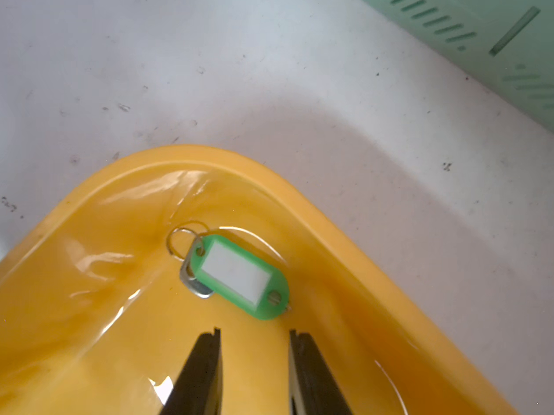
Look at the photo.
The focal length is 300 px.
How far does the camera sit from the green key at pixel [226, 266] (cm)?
That's 12.9 centimeters.

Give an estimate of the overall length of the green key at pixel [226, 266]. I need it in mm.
I'd guess 49 millimeters.

